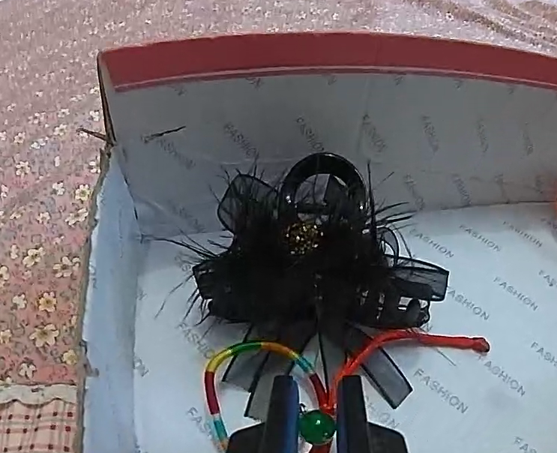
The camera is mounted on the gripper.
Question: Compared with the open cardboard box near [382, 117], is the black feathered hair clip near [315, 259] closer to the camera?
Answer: yes

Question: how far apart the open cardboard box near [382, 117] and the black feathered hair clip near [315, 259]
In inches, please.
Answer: 2.7 inches

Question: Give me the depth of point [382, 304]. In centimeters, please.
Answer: 14.5 centimeters

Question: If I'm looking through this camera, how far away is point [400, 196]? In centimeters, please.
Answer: 20.8 centimeters

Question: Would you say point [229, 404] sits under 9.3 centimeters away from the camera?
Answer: no

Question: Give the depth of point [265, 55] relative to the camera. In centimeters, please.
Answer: 14.7 centimeters

